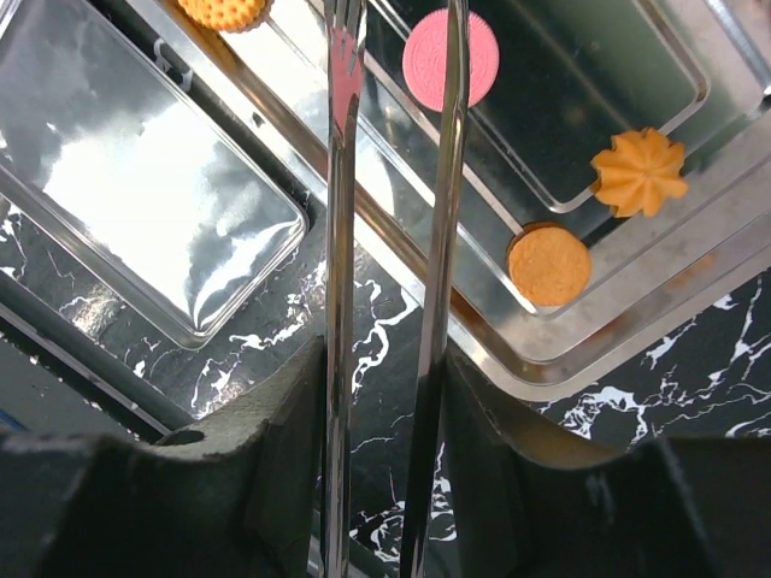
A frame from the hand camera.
Q1. Which of the pink cookie at pixel <424, 60> or the round orange cookie at pixel <549, 264> would come nearer the other if slid leftward in the camera's view?
A1. the round orange cookie

Q2. To set a block down between the pink cookie at pixel <424, 60> and the flower-shaped orange cookie at pixel <639, 174> in the image, which side of the pink cookie at pixel <424, 60> should it go on, left or right?
A2. right

Q3. If the robot collected items in top-down order as shown in the photo, which of the flower-shaped orange cookie at pixel <639, 174> or the round orange cookie at pixel <549, 264> would be collected later?
A3. the round orange cookie

